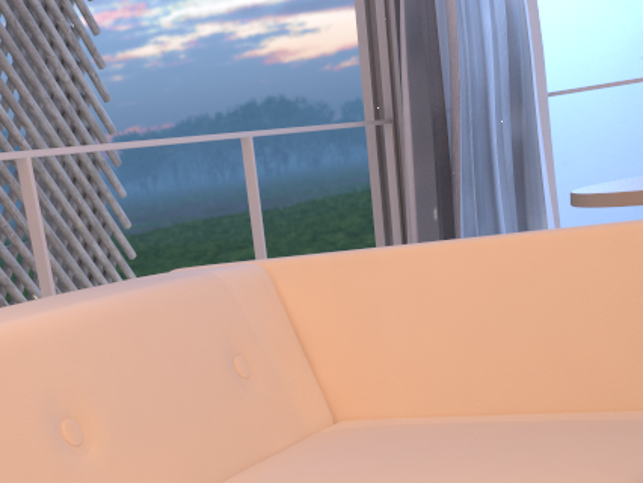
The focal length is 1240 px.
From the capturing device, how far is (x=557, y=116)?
8.90 metres

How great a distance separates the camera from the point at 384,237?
2679mm

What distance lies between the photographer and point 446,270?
1120 millimetres

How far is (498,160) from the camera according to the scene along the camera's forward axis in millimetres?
2586

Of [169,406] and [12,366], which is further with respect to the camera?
[169,406]

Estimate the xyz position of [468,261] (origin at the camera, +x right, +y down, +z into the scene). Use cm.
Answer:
(12, 2, 111)

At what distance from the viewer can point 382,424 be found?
1.10 metres

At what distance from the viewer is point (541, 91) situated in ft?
8.36

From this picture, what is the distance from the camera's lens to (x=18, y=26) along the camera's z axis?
14.9 feet

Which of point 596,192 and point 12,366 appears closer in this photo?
point 12,366

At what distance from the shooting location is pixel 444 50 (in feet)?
8.65

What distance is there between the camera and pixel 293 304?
119cm

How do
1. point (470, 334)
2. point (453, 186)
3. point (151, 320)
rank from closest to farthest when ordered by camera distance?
point (151, 320), point (470, 334), point (453, 186)

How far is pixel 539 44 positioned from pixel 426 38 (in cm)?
21

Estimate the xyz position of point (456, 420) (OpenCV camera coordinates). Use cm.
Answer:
(12, 15, 108)

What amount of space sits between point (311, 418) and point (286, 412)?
40mm

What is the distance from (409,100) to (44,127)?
2400mm

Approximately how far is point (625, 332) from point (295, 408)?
0.28 metres

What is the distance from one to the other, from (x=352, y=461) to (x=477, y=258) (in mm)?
240

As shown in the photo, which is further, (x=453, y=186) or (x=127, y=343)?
(x=453, y=186)

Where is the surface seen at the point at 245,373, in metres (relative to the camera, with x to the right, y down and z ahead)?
(-0.06, 0.11, 1.08)

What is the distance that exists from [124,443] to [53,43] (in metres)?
4.05

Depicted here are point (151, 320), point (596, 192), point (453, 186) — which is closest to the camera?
point (151, 320)
